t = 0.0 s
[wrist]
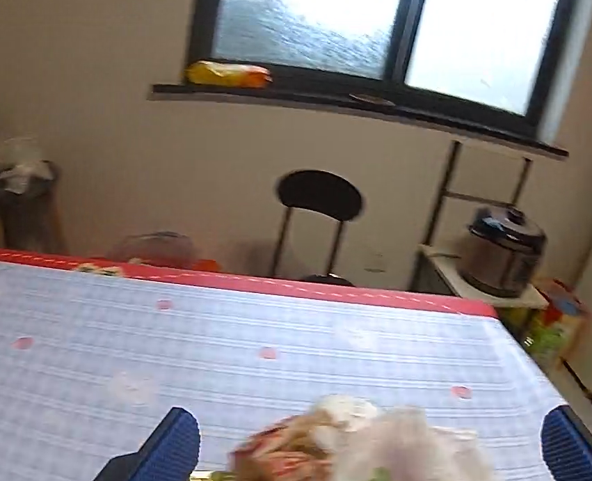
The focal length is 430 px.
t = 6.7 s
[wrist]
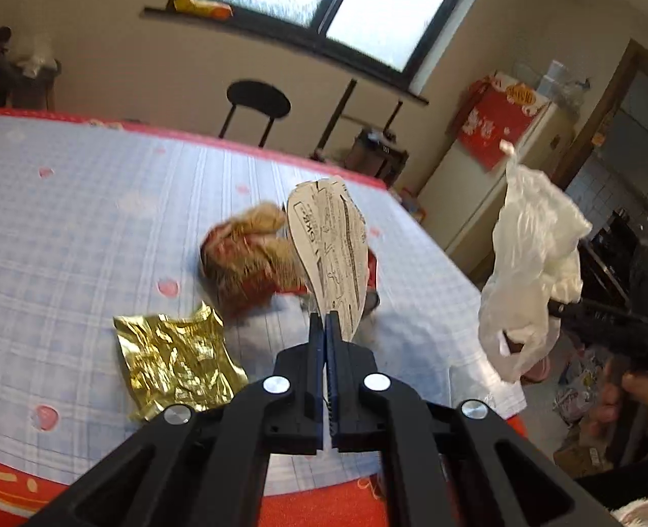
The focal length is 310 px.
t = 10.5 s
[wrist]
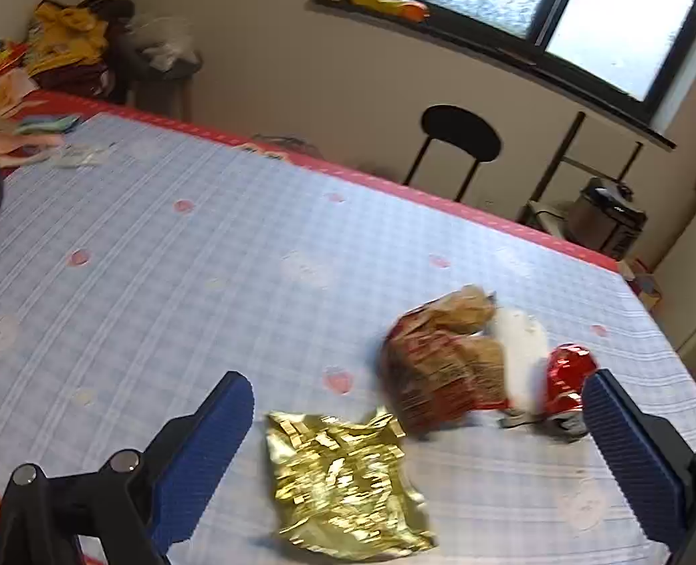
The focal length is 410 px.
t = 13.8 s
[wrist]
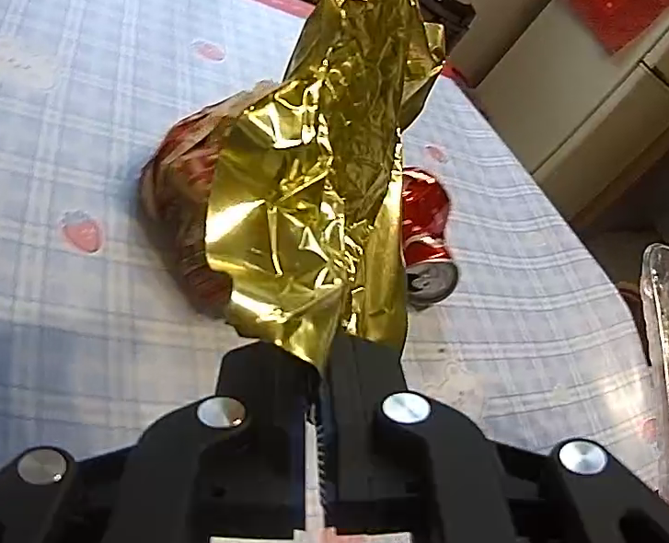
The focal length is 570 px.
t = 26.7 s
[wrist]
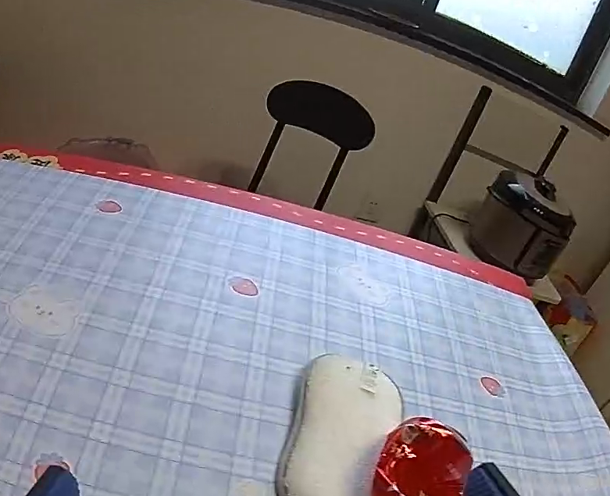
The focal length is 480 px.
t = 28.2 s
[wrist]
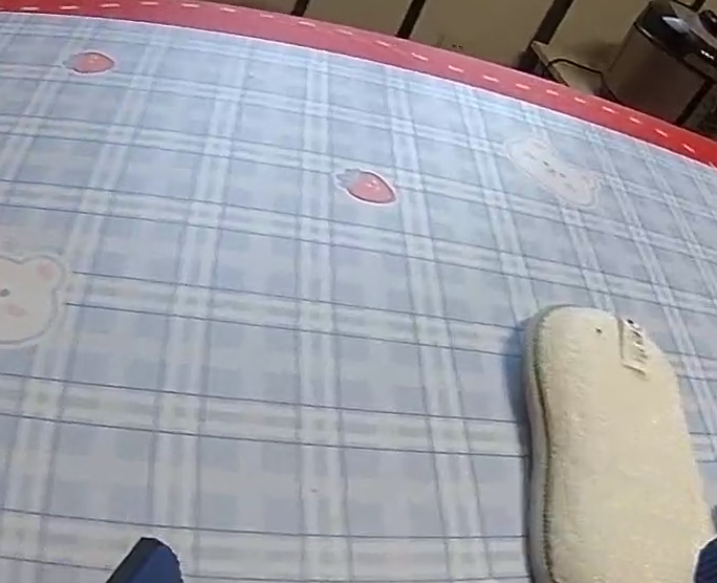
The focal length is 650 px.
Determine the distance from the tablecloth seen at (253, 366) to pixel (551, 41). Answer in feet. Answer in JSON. {"result_ft": 4.4}
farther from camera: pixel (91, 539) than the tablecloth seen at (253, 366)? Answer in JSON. {"result": false}
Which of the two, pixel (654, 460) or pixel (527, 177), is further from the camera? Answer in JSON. {"result": "pixel (527, 177)"}
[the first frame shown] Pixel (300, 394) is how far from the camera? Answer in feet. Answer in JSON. {"result_ft": 1.6}
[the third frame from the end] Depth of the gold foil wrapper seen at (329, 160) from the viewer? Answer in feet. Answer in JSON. {"result_ft": 0.3}
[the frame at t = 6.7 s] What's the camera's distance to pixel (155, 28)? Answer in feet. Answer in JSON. {"result_ft": 2.7}
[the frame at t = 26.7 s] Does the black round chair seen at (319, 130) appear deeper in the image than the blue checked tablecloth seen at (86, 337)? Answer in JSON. {"result": true}
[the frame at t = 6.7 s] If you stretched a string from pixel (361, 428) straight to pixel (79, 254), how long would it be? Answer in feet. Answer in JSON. {"result_ft": 1.2}
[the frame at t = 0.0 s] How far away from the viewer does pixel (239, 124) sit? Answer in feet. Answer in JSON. {"result_ft": 4.4}
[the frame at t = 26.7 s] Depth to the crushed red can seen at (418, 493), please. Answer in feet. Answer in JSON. {"result_ft": 0.9}
